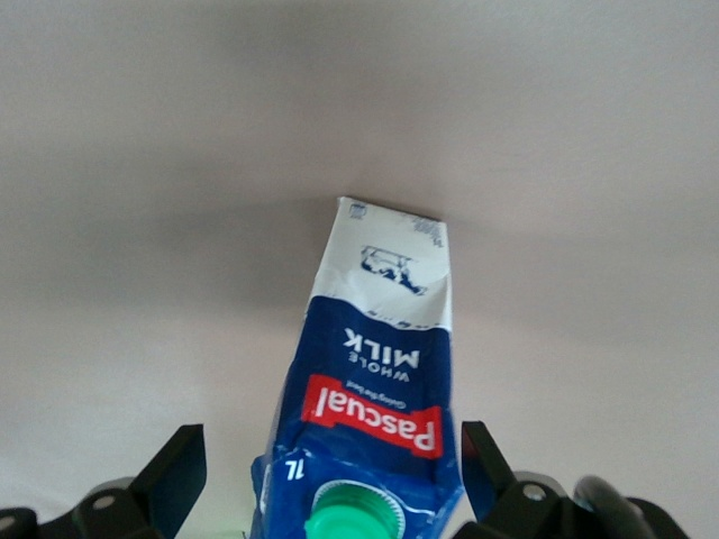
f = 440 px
Tell me if pixel 415,209 is beyond 700 mm from the camera. Reply YES or NO. NO
Which one is less deep in the scene, pixel 595,160 or pixel 166,289? pixel 595,160
In this photo, does pixel 21,51 lie less than 400 mm from the point the shot was taken from? Reply YES or NO. YES
Estimate depth: pixel 410,66. 252 mm
